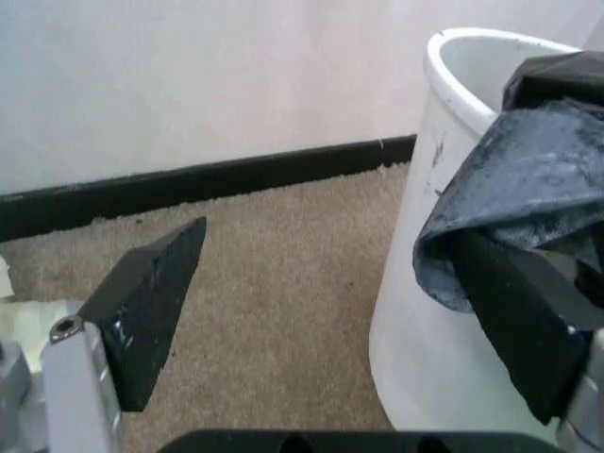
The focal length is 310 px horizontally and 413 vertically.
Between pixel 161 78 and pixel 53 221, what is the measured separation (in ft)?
0.720

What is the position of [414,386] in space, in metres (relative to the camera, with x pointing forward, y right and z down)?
(0.285, 0.105, 0.110)

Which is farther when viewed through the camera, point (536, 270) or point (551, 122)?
point (551, 122)

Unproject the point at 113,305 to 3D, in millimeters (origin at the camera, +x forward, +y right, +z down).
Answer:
(75, -47, 14)

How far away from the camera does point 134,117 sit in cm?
41.8

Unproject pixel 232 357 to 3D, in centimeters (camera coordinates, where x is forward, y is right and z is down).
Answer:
(36.8, -8.4, 11.5)

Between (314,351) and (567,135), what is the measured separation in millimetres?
325

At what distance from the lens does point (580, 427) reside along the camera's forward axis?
0.237 ft

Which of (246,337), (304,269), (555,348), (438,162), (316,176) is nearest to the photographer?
(555,348)

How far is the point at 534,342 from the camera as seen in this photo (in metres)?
0.082

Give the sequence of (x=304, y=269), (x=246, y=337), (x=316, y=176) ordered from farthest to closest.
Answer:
(x=316, y=176)
(x=304, y=269)
(x=246, y=337)

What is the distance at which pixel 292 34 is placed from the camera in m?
0.454

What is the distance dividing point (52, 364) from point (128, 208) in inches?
18.16

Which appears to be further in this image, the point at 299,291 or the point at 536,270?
the point at 299,291

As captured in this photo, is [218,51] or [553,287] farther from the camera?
[218,51]

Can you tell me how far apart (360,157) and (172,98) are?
0.365m

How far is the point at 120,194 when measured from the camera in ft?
1.490

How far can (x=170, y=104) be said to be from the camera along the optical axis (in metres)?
0.430

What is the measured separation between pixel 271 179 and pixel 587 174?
0.485m

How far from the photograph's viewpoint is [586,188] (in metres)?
0.099

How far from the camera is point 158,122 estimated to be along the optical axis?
435mm

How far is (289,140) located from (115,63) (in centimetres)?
27.2

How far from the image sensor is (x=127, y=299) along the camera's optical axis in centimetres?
7.6
